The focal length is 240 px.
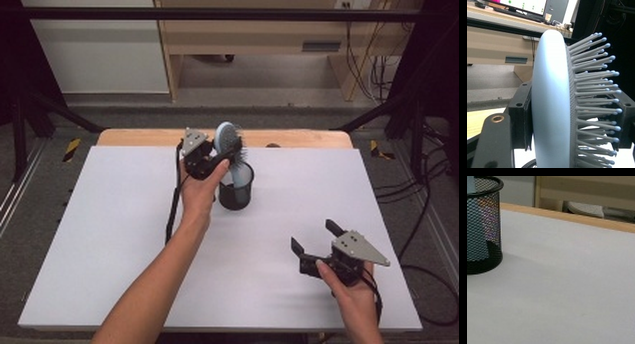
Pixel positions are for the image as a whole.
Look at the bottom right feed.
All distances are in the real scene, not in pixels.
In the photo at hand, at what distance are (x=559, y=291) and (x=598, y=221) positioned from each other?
275mm

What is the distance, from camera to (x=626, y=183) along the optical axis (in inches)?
54.20

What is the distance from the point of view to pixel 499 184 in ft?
0.895

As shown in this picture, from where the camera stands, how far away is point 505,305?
243 millimetres

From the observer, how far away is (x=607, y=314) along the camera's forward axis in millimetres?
249

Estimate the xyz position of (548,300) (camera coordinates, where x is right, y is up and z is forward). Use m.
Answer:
(-0.004, -0.043, 0.257)

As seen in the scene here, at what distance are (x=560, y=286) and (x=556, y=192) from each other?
1.321m

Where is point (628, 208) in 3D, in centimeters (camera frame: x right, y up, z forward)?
(41.4, 28.4, 143.7)

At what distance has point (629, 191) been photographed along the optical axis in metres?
1.391

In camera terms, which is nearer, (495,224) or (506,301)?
(506,301)

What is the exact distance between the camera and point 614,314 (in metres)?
0.250

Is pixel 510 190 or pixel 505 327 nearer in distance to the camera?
pixel 505 327

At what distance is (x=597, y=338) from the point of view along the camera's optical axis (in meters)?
0.220

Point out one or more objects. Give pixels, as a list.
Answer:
- mesh cup (469, 227)

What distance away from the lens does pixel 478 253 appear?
27.7 centimetres

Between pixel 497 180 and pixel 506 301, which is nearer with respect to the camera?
pixel 506 301

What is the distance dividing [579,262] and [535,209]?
260mm

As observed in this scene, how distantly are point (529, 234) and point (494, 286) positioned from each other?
0.476 ft
